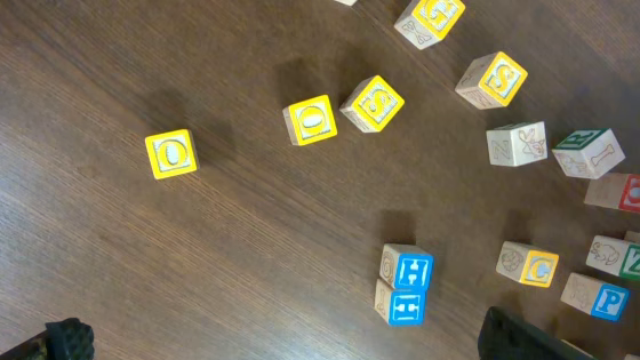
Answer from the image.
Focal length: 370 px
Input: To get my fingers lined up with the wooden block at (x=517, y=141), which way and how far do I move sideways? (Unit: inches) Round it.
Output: Right by 8 inches
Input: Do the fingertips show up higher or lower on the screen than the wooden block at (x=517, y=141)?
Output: Lower
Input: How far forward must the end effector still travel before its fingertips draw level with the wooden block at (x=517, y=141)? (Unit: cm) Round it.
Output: 21 centimetres
